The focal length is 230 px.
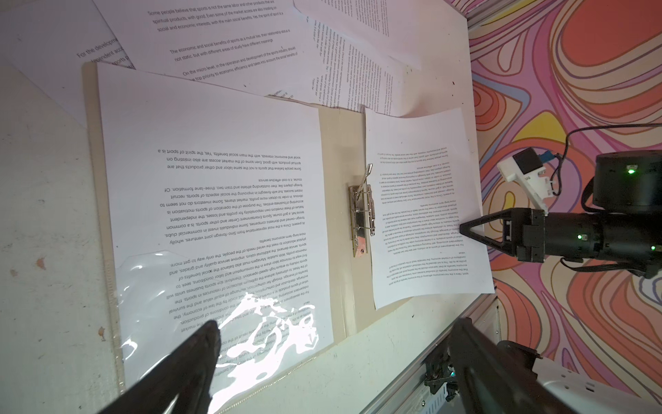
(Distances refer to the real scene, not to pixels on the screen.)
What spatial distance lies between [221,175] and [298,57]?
177 millimetres

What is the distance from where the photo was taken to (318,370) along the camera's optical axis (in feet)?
0.997

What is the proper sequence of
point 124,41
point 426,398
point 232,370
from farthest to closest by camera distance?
point 426,398 → point 232,370 → point 124,41

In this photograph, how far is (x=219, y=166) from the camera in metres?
0.238

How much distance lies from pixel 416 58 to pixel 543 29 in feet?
1.253

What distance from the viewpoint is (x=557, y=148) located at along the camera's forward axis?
572mm

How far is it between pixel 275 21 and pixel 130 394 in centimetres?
33.7

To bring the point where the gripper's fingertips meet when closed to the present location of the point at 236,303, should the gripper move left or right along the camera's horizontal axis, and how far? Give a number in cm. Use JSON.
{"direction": "left", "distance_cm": 9.9}

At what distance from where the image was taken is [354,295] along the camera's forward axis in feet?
1.139

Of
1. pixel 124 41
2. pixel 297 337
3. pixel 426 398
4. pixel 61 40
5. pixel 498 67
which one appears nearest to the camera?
pixel 61 40

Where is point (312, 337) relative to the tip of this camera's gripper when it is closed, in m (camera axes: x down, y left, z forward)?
(0.111, 0.024, 0.206)

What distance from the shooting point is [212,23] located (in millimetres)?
238

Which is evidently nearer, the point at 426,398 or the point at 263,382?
the point at 263,382

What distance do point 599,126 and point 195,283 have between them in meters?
0.819

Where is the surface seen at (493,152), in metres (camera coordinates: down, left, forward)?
(-0.140, -0.475, 0.676)

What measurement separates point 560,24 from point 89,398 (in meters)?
0.975

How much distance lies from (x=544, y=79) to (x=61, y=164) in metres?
0.879

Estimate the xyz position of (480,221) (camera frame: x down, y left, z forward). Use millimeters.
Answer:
(26, -244, 378)

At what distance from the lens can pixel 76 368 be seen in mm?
173

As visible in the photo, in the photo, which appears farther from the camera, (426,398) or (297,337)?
(426,398)

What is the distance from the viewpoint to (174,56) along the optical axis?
0.711ft

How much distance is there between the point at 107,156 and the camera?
18.6cm

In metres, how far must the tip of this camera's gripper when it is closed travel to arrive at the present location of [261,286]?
0.187

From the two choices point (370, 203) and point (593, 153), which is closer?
point (370, 203)

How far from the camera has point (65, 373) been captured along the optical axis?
0.556 feet

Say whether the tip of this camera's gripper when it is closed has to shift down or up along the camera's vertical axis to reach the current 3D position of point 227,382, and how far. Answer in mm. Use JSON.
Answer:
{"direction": "down", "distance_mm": 119}

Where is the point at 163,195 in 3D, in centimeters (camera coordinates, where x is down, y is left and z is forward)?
(-0.7, 15.1, 20.8)
